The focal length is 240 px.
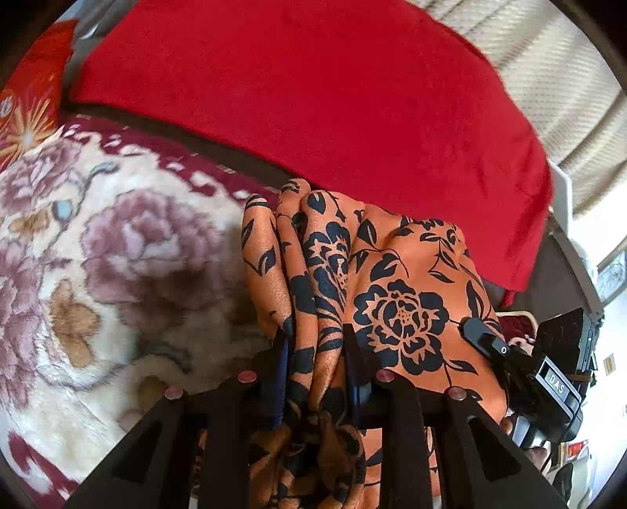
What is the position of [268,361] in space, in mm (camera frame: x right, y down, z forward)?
(-17, 36, 87)

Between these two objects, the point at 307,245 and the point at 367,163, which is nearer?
the point at 307,245

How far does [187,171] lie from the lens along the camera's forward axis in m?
0.250

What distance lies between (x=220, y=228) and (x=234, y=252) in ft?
0.107

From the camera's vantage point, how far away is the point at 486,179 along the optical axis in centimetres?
41.0

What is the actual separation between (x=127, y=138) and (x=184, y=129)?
0.091 metres

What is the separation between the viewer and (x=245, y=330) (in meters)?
0.189

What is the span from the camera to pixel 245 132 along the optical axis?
0.309 m

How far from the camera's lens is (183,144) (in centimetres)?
29.2

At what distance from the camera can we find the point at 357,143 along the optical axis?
13.94 inches

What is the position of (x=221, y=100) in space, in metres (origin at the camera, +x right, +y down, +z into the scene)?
(-0.136, -0.252, 0.280)

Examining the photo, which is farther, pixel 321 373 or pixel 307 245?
pixel 307 245

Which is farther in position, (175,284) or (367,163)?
(367,163)

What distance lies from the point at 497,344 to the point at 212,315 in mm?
214

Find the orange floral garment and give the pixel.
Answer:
(395, 313)

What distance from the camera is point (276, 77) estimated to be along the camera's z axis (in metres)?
0.286

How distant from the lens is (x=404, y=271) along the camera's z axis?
15.6cm

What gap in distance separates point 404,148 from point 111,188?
437mm
